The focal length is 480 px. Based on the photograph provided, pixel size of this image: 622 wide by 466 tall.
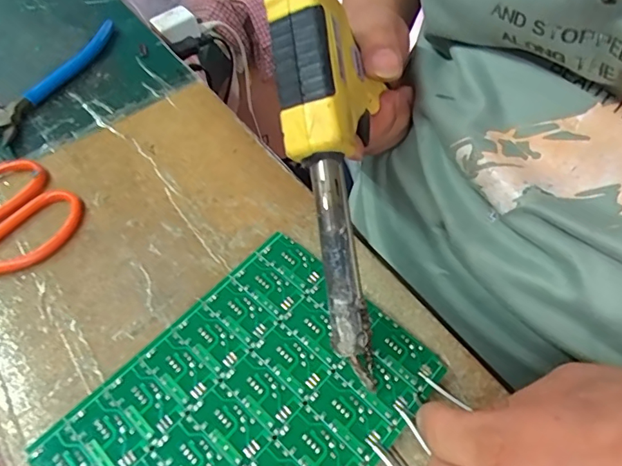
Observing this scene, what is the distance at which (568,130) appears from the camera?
22.9cm

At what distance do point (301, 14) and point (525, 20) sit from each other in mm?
106

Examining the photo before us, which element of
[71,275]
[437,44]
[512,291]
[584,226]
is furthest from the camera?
[437,44]

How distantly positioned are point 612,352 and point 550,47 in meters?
0.15

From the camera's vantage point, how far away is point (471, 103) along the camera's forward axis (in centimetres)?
25.4

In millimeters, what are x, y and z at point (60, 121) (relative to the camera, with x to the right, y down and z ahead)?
(-184, -83, 350)

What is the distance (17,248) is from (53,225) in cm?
2.3

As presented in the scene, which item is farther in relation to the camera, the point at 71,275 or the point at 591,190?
the point at 71,275

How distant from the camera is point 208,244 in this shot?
0.29 meters

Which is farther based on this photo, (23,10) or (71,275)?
(23,10)

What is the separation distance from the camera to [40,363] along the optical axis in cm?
25.1

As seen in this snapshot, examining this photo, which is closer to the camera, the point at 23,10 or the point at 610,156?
the point at 610,156

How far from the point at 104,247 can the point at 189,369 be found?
0.334ft

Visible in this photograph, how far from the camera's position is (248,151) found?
32.6 cm

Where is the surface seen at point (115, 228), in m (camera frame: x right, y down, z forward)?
(-0.119, -0.003, 0.294)

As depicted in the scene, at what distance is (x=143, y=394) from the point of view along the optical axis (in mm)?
227

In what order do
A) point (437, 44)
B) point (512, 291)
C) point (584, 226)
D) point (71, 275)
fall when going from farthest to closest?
point (437, 44), point (71, 275), point (512, 291), point (584, 226)

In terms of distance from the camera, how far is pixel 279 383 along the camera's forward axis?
228mm

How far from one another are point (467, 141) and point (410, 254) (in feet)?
0.28

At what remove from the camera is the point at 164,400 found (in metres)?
0.23

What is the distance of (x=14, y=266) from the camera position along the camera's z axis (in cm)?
27.8

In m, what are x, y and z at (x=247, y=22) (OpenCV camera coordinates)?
(-0.113, -0.377, 0.832)
